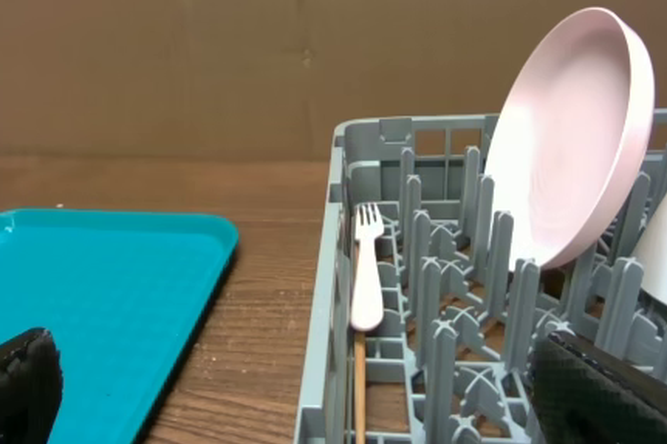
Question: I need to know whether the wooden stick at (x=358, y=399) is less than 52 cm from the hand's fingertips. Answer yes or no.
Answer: Yes.

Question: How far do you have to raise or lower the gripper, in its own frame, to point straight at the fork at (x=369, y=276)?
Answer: Down: 150 mm.

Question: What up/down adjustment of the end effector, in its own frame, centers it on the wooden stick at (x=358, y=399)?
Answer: Down: 164 mm.

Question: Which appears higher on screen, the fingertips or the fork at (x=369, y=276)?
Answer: The fork at (x=369, y=276).

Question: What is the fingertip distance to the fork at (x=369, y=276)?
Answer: Approx. 280 mm.

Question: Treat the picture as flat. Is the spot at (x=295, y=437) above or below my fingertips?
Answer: Below.

